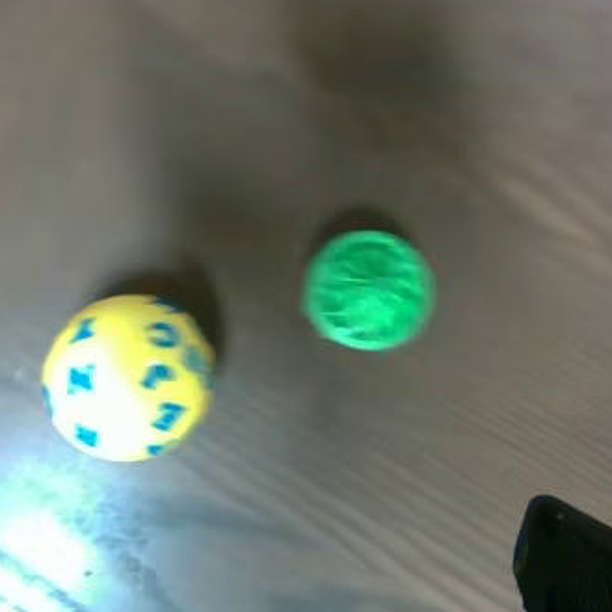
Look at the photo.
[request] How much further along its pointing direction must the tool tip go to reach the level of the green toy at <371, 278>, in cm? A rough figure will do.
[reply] 17 centimeters
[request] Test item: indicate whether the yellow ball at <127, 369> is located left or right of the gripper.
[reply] left
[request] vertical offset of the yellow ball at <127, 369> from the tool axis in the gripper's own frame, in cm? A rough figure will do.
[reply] down 4 centimeters
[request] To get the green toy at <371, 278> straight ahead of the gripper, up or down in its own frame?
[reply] down
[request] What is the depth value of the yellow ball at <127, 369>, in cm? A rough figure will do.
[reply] 22 centimeters
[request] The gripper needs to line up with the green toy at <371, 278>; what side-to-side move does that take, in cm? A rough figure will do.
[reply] right 6 centimeters
